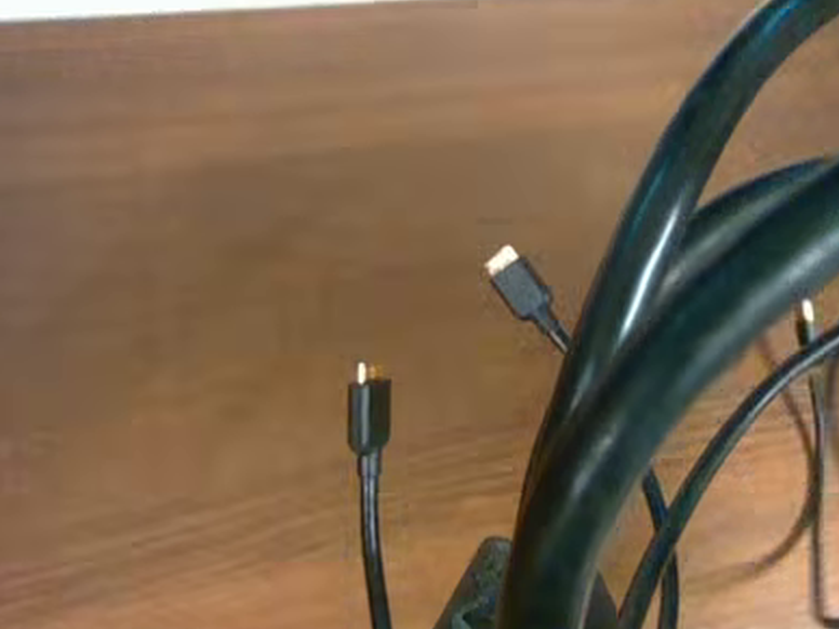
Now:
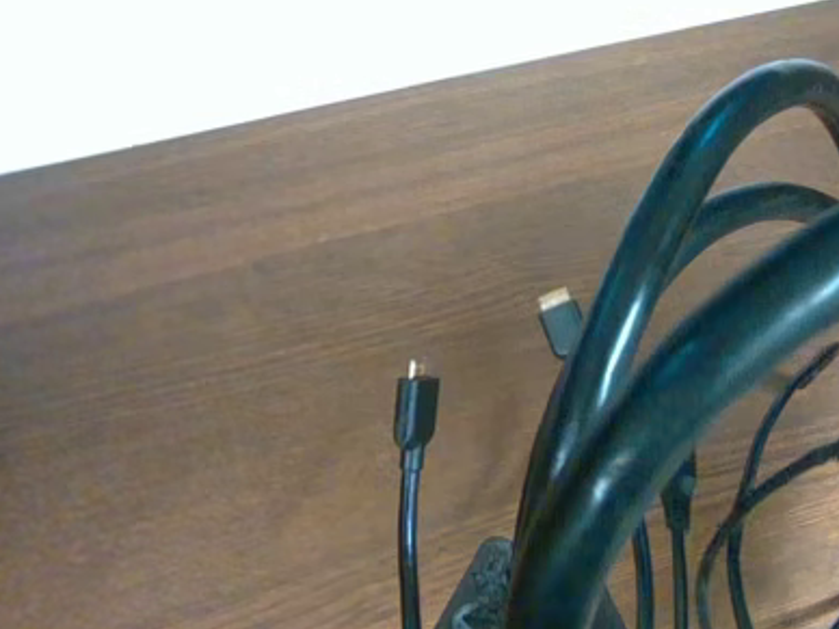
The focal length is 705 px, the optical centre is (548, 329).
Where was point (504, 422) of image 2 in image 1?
[450, 365]
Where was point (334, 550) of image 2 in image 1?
[261, 479]
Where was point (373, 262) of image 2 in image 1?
[323, 183]
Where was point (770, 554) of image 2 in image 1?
[699, 517]
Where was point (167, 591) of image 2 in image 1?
[73, 508]
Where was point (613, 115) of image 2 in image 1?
[586, 64]
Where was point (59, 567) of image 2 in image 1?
out of view
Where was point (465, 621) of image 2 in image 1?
on the gripper
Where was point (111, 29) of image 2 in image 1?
out of view
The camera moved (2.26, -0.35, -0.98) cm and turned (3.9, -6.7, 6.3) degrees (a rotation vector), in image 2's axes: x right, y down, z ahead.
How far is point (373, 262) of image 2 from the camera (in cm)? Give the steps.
In image 1: (323, 183)
Lens distortion: small
Corrected for the turn = (323, 183) rotated by (-3.9, 6.7, -6.3) degrees = (401, 256)
Parallax in x = 401 - 373 = 28 px
Pixels from centre = 401 - 548 = -147 px
Depth = (focal length * move right - pixels from centre * move ahead) / parallax = (705 * 2.26 - (-147) * (-0.98)) / 28 = (1593.3 - 144.06) / 28 = 1449.24 / 28 = 51.8 cm
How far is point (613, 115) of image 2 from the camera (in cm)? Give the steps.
In image 1: (586, 64)
Lens distortion: small
Corrected for the turn = (586, 64) rotated by (-3.9, 6.7, -6.3) degrees = (641, 108)
Parallax in x = 641 - 613 = 28 px
Pixels from centre = 641 - 548 = 93 px
Depth = (focal length * move right - pixels from centre * move ahead) / parallax = (705 * 2.26 - 93 * (-0.98)) / 28 = (1593.3 - (-91.14)) / 28 = 1684.44 / 28 = 60.2 cm
